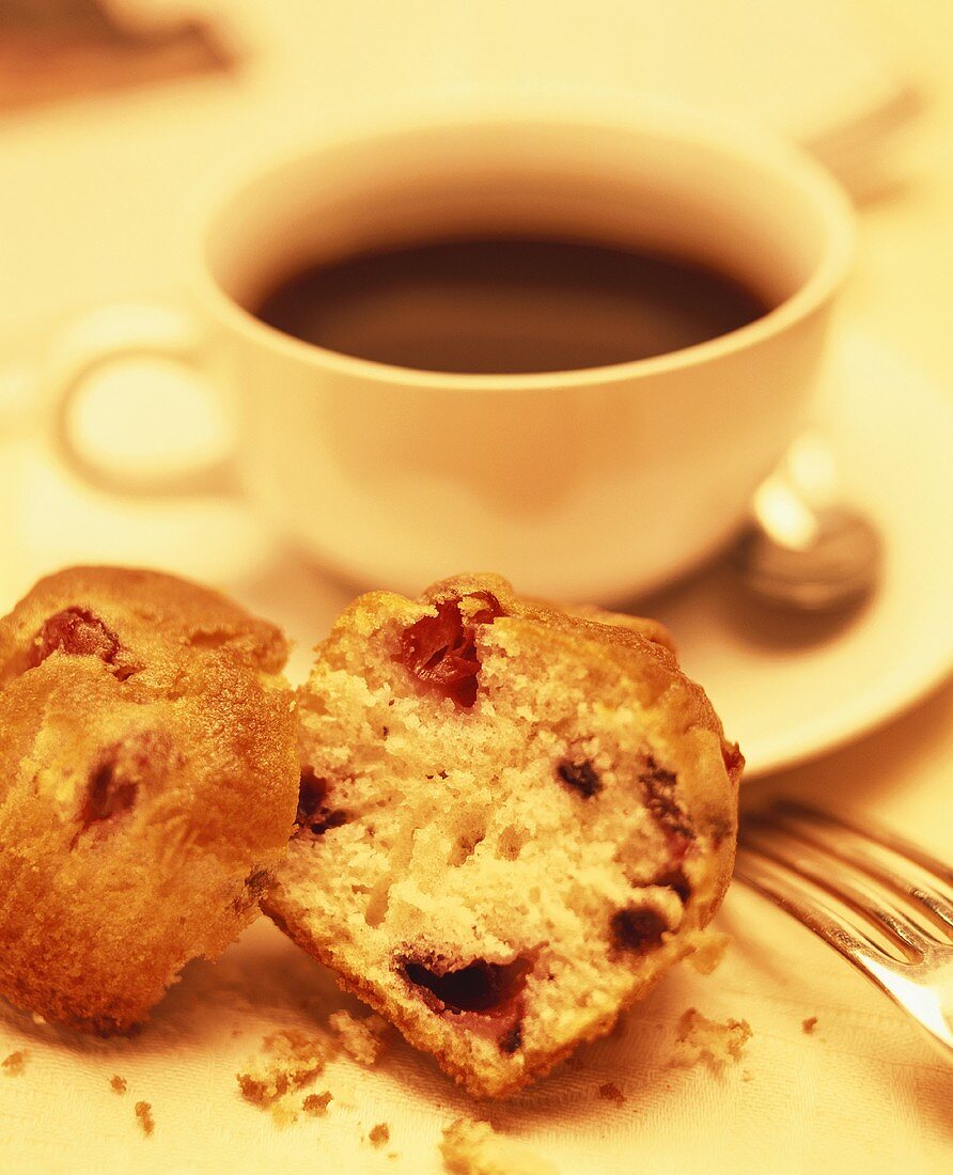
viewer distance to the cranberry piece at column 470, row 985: 24 cm
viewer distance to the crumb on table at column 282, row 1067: 24 cm
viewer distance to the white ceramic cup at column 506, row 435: 28 cm
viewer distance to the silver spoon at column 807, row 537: 32 cm
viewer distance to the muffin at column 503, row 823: 24 cm
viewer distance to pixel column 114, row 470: 33 cm
